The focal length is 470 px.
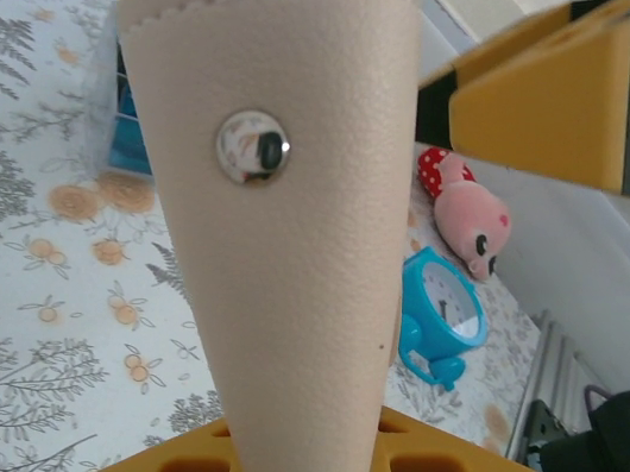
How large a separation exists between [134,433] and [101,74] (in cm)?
24.5

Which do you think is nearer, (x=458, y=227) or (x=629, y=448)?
(x=629, y=448)

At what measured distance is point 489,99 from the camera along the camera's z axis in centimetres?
11.7

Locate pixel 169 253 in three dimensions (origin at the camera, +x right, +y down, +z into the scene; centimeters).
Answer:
(-10.1, 1.3, 32.3)

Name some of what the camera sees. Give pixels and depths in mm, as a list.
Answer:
- metal snap [253,146]: 40 mm

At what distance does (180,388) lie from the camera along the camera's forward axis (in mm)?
270

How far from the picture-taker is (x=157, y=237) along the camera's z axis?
32.4 centimetres

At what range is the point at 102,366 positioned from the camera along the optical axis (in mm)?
248

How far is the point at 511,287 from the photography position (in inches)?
30.03

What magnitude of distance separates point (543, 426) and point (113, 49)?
0.548m

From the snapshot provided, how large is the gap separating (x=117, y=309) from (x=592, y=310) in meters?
0.702

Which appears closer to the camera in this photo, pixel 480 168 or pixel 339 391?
pixel 339 391

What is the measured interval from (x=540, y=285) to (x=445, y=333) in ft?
1.297

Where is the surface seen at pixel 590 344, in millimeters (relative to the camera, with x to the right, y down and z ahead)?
(430, 169, 732)

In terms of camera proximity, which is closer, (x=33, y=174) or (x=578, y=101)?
(x=578, y=101)

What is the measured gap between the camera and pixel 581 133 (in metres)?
0.105

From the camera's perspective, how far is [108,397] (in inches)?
9.49

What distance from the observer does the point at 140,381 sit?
25.7cm
